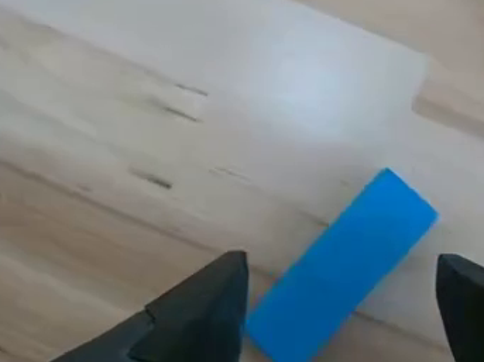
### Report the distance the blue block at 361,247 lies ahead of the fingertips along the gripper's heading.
About 4.8 cm.

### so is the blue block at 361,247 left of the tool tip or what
No

